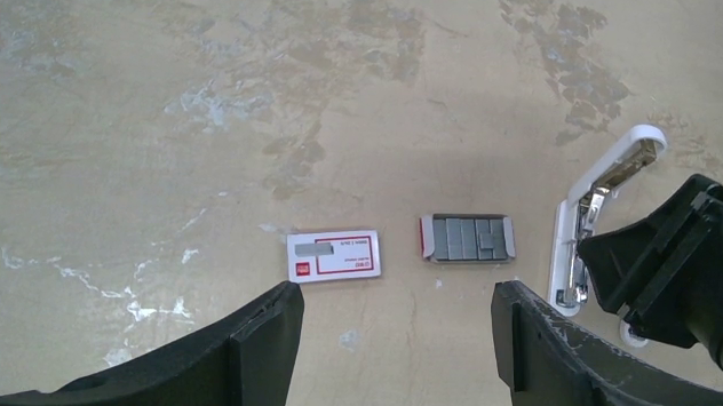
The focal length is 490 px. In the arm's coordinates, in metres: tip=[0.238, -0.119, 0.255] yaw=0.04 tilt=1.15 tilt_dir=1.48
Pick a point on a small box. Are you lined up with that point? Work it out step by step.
Small box: pixel (330, 255)
Going straight down, the gripper lands at: (329, 335)
Offset right in the picture ≈ -0.005 m
Offset up in the picture ≈ 0.058 m
Picture right, in the arm's axes = (cos(yaw), sin(yaw)) = (cos(0.04), sin(0.04)) = (0.999, 0.040)
Picture up, in the arm's axes = (-sin(yaw), cos(yaw)) = (-0.040, 0.999)
Move = offset right · picture right + offset up · picture up = -0.005 · (0.999, 0.040) + 0.058 · (-0.040, 0.999) = (-0.007, 0.058) m
New position = tip + move = (0.238, -0.119) + (-0.007, 0.058) = (0.231, -0.061) m
Length of the move = √((-0.007)² + 0.058²) = 0.058 m
Lined up (within 0.02 m)? 0.058 ≥ 0.02, so no
